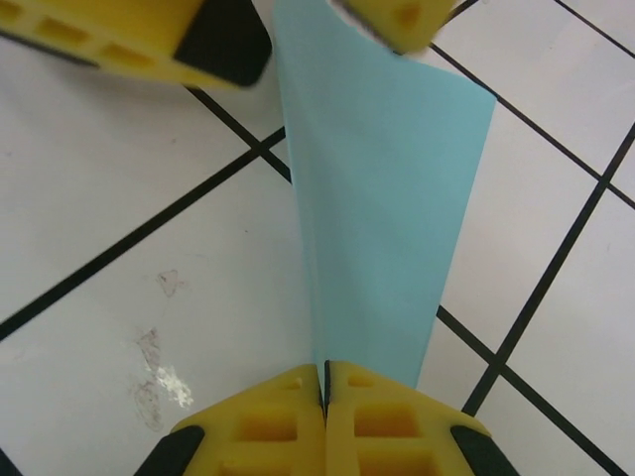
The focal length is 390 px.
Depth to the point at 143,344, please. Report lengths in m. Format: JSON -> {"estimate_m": 0.097}
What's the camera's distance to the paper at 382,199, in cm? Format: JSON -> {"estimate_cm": 13.0}
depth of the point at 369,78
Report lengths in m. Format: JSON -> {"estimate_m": 0.152}
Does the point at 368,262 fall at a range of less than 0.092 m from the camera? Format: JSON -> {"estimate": false}
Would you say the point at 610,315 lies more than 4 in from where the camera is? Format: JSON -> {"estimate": true}
